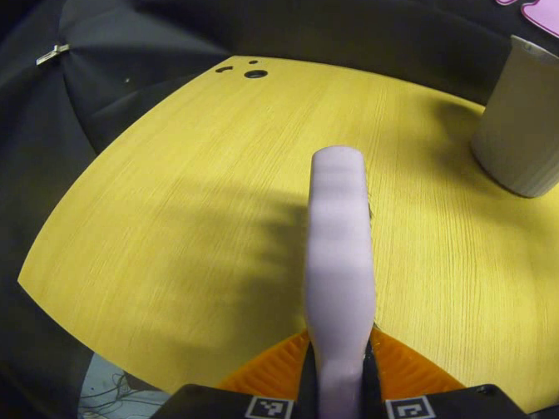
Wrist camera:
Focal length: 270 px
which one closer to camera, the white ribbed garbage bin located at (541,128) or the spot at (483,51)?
The white ribbed garbage bin located at (541,128).
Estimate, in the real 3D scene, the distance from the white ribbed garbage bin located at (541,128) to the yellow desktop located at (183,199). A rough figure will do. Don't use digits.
Forty-five centimetres.
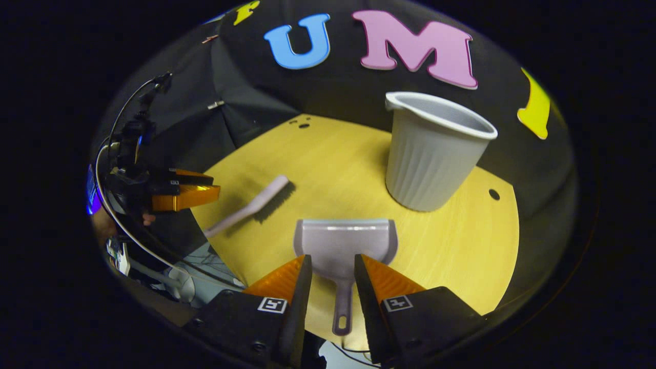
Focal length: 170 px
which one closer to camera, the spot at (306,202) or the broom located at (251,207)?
The broom located at (251,207).
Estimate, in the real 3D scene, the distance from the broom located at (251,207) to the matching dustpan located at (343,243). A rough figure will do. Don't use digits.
Twenty-one centimetres.
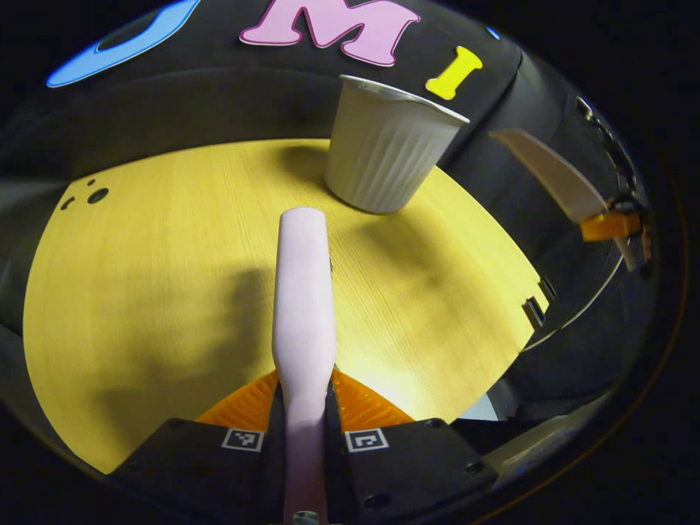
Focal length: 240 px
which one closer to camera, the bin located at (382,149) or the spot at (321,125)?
The bin located at (382,149).
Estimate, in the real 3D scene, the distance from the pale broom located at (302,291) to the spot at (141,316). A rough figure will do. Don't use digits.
Twenty-one centimetres.
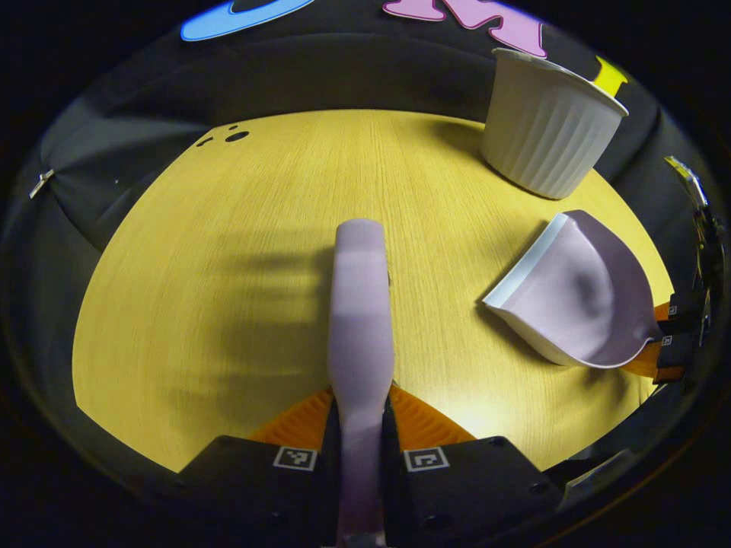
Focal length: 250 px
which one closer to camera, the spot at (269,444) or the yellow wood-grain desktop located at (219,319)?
The spot at (269,444).
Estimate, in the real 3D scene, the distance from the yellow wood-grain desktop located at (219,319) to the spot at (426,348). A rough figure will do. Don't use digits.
Seventeen centimetres.
